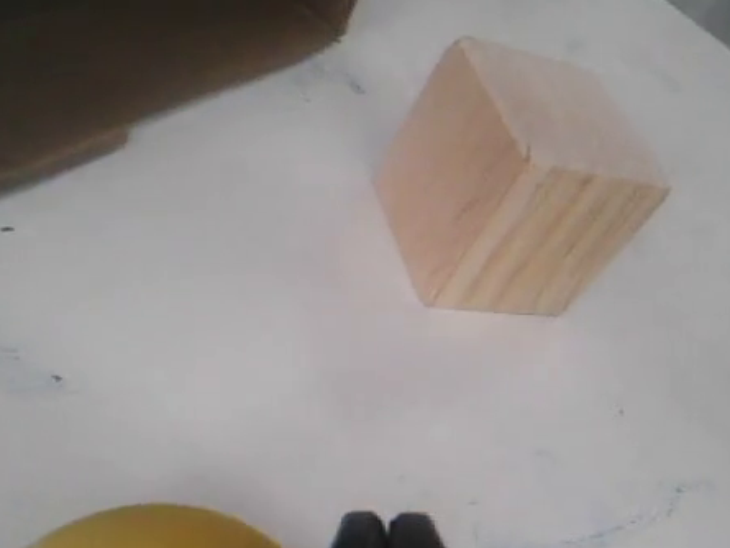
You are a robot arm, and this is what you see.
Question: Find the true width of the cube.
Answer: 3.5 inches

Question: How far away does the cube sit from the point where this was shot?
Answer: 8.6 inches

